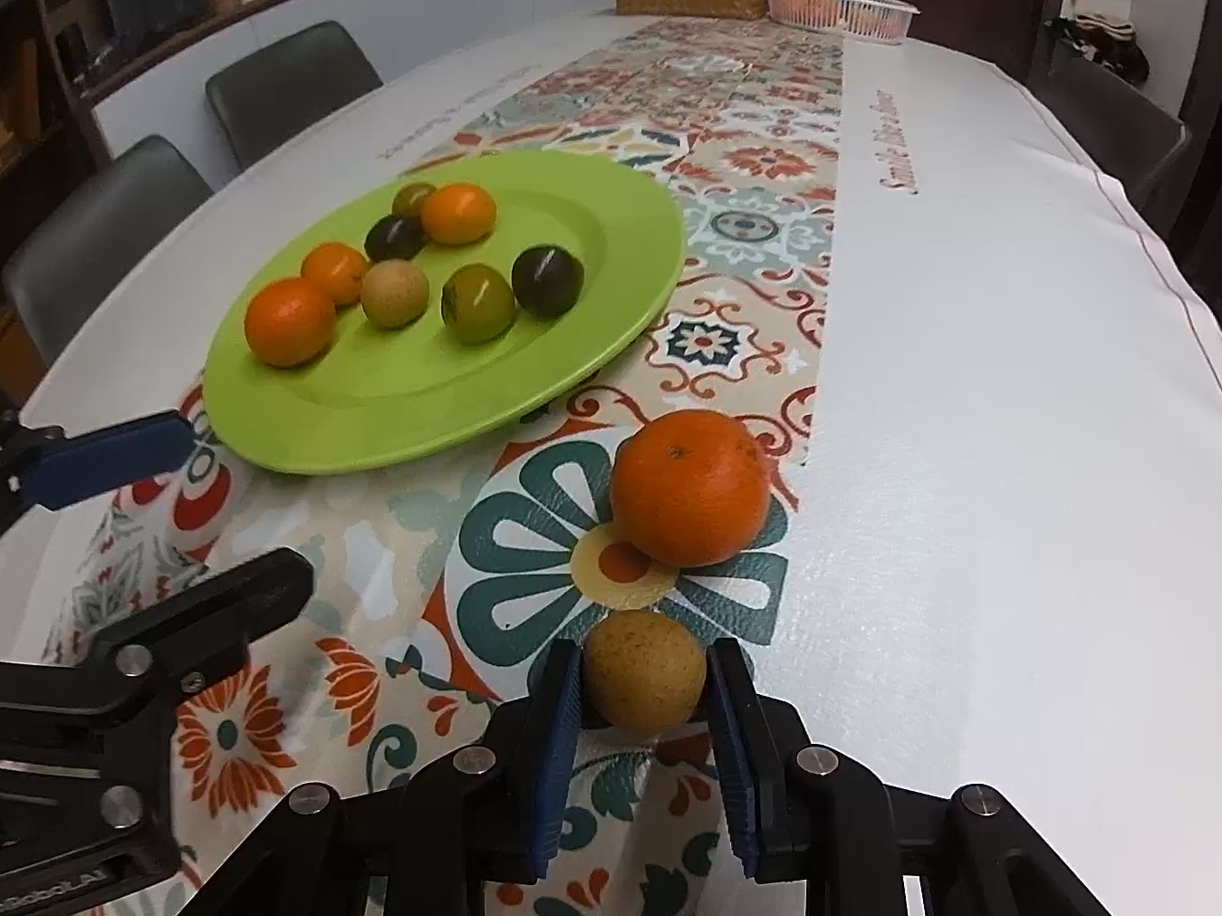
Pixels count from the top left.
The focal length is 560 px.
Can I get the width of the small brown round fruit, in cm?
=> 2.4 centimetres.
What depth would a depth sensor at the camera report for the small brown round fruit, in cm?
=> 10.1 centimetres.
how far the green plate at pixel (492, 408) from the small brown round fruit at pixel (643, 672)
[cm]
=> 9.3 centimetres.
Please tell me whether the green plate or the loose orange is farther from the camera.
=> The green plate.
